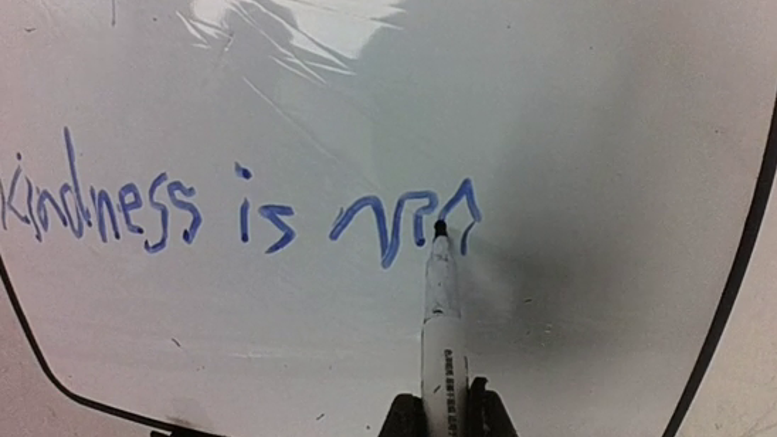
in-plane offset from the gripper axis to the whiteboard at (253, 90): Left by 5.1 cm, up by 5.3 cm
the white marker up/down from approach axis (gripper frame): Up by 1.1 cm
end effector to the whiteboard axial: 5.5 cm
the white marker distance from viewpoint: 8.9 cm
